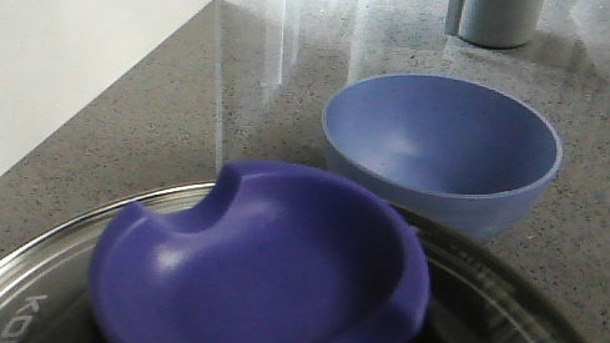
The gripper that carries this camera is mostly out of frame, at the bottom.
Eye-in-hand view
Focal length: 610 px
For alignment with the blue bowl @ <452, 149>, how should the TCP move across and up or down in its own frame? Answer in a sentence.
Aligning the claw with the blue bowl @ <452, 149> in the gripper's frame takes 0.147 m to the right and 0.084 m down.

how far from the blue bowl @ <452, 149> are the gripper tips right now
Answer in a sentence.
The distance separating the blue bowl @ <452, 149> from the fingertips is 0.372 m.

